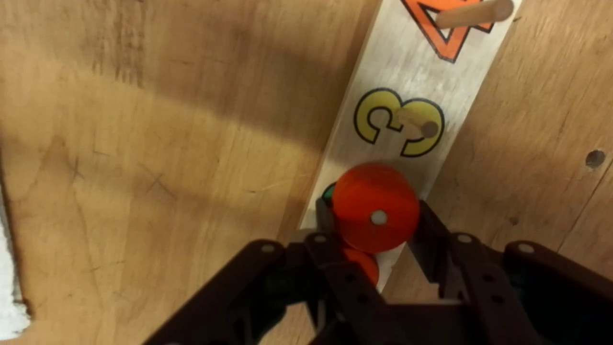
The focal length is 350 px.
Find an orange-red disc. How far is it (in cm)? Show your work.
Pixel: (366, 193)
Endpoints: (363, 163), (388, 250)
Size in pixels = √((388 − 363)² + (250 − 163)²) = 91 px
Physical size ≈ 3.9 cm
Depth = focal length × physical size / size in pixels = 350 × 3.9 / 91 = 15.0 cm
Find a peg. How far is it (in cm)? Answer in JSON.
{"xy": [379, 217], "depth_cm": 14.7}
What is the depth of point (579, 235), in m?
0.193
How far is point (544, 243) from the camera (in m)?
0.194
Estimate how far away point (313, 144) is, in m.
0.171
